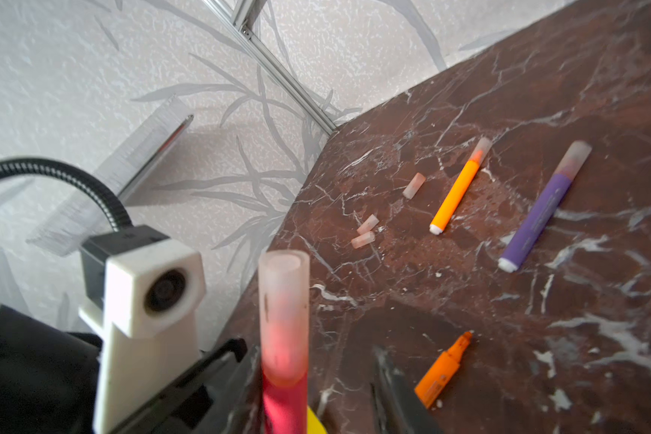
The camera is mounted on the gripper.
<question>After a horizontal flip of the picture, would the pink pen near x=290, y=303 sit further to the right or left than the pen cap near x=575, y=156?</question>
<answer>right</answer>
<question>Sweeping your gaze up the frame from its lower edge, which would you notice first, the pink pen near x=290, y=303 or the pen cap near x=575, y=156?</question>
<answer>the pink pen</answer>
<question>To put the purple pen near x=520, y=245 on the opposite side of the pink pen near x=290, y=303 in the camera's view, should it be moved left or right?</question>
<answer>left</answer>
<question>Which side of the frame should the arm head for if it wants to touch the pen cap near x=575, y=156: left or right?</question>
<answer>right</answer>
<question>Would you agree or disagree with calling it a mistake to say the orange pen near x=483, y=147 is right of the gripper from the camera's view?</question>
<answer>disagree</answer>
